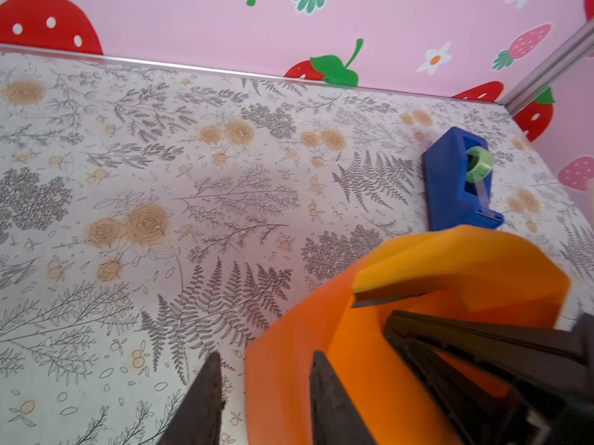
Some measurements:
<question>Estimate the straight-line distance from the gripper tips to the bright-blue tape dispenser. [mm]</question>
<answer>Distance from the fingertips to the bright-blue tape dispenser: 392 millimetres.</answer>
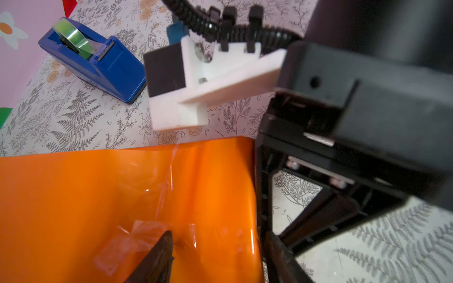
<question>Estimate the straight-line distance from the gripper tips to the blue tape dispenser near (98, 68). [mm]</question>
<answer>Distance from the fingertips to the blue tape dispenser near (98, 68): 233 millimetres.</answer>
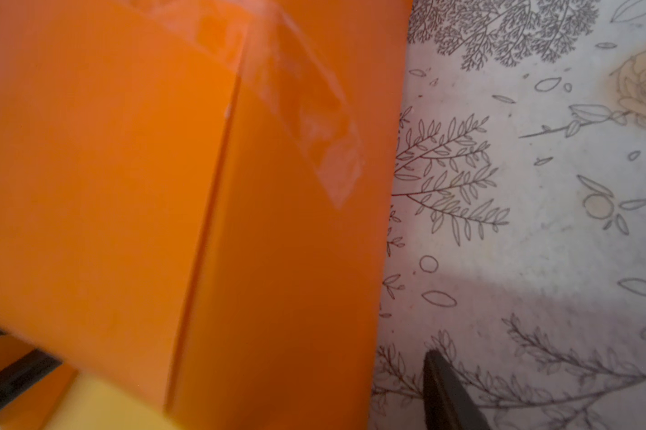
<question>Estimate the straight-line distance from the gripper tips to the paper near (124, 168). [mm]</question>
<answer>Distance from the fingertips to the paper near (124, 168): 80 millimetres.</answer>
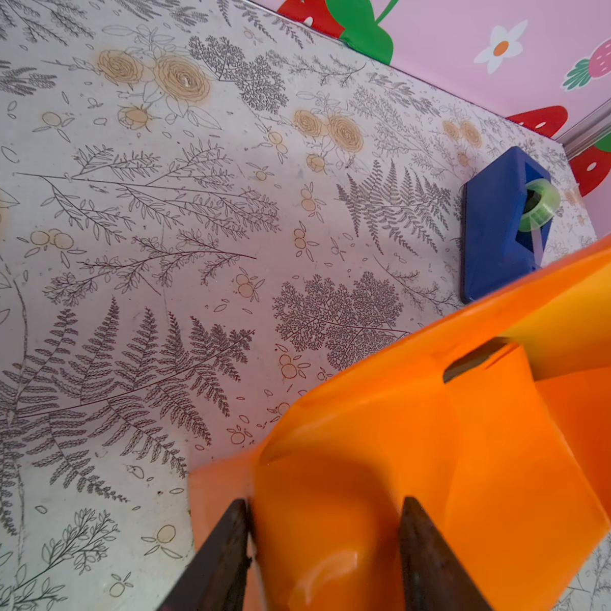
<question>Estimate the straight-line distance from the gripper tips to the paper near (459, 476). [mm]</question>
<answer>Distance from the fingertips to the paper near (459, 476): 50 millimetres.</answer>
